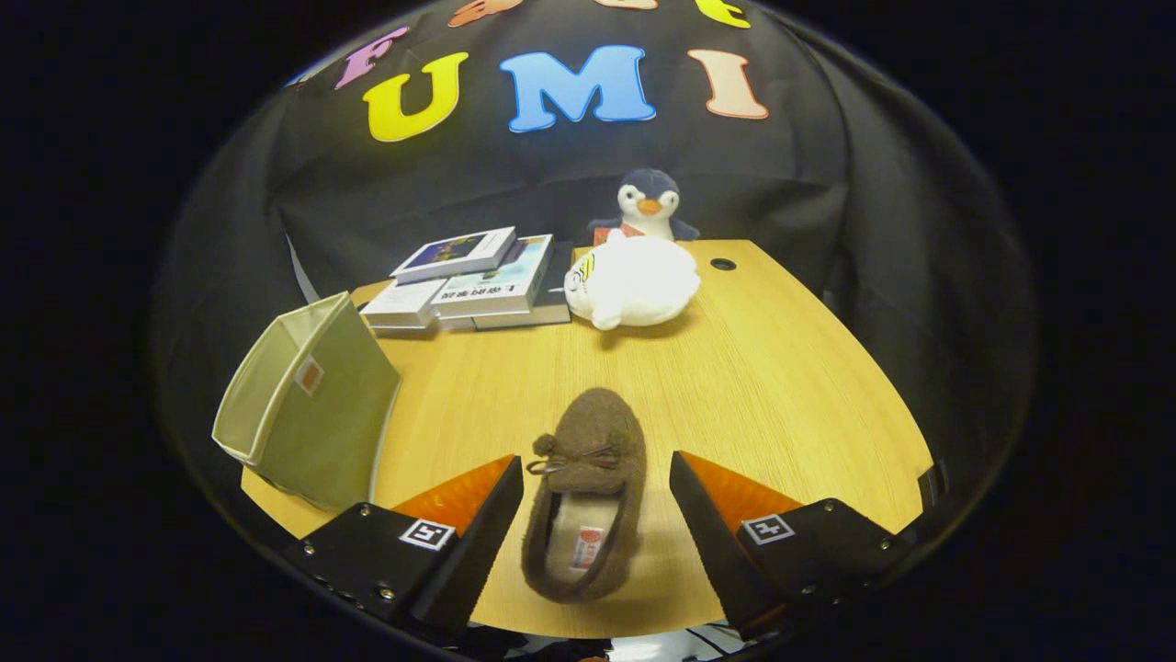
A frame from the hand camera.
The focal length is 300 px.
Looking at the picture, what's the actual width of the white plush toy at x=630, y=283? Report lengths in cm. 19.0 centimeters
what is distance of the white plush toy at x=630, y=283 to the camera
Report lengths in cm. 38.3 centimeters
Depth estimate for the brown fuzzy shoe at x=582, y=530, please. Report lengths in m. 0.210 meters
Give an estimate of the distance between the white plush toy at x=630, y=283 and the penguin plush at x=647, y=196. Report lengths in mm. 177 millimeters
